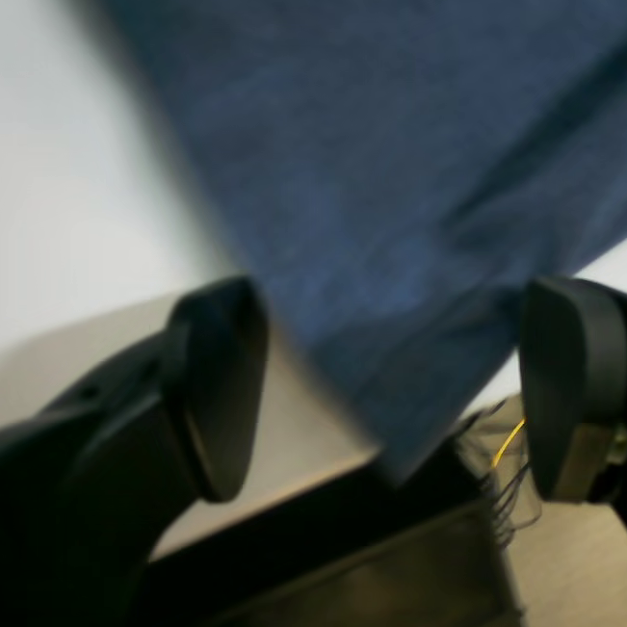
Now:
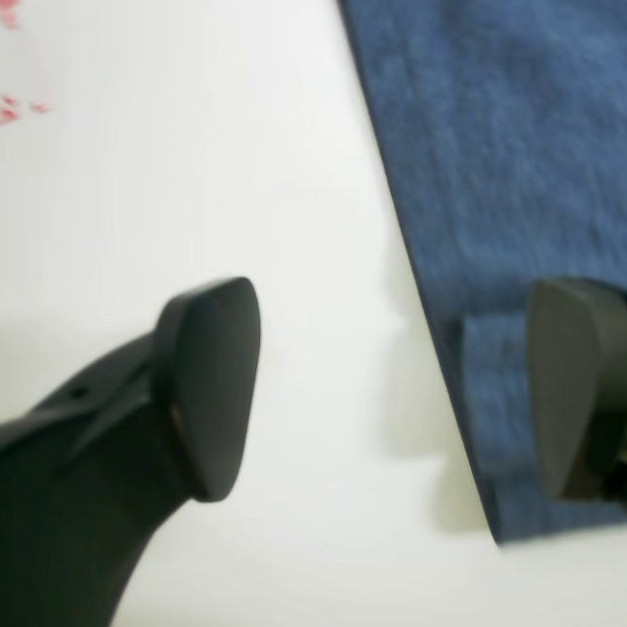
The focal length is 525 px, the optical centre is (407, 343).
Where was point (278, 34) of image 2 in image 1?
out of view
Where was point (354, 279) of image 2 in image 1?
out of view
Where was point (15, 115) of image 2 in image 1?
out of view
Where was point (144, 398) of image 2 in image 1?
on the gripper
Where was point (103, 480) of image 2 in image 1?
on the gripper
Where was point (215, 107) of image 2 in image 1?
out of view
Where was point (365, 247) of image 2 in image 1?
out of view
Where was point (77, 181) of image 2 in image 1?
out of view
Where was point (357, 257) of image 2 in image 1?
out of view
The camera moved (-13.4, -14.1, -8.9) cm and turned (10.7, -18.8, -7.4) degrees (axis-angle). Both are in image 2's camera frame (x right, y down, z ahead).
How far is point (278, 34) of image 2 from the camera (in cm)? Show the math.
Match in image 1: out of view, so can't triangulate
Estimated depth ≈ 19.8 cm
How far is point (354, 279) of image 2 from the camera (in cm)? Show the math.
Match in image 1: out of view, so can't triangulate
Estimated depth ≈ 21.3 cm
